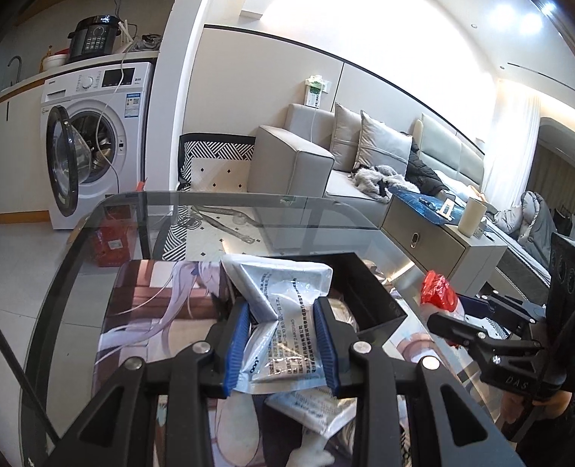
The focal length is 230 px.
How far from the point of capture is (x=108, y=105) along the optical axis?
0.655 m

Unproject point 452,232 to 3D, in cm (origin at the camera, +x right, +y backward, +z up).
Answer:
(57.0, -65.5, 1.1)

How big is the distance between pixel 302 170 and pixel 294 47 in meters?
1.064

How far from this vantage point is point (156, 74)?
70.1 cm

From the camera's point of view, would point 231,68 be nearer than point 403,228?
No

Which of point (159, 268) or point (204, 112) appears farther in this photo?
point (204, 112)

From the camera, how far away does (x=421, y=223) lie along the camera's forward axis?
0.776 m

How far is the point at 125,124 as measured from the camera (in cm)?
74.2

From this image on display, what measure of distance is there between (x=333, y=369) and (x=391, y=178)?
55.54 inches

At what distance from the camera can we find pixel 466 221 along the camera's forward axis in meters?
0.649

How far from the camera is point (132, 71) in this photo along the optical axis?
62.5 cm

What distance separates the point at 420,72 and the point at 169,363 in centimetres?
253.1

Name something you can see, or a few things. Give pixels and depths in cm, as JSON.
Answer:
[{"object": "black open box", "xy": [375, 294], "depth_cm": 26.1}, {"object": "silver-white foil packet", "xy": [284, 306], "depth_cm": 11.9}, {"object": "printed anime mat", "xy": [148, 306], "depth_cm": 23.3}, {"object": "washing machine", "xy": [95, 139], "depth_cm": 73.0}]

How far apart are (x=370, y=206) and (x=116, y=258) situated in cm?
111.8

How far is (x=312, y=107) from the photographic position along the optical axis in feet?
4.732

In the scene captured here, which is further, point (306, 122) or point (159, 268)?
point (306, 122)

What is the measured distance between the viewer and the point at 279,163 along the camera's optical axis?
1080mm

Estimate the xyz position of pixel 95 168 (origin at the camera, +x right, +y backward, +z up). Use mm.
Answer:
(-889, -780, 315)
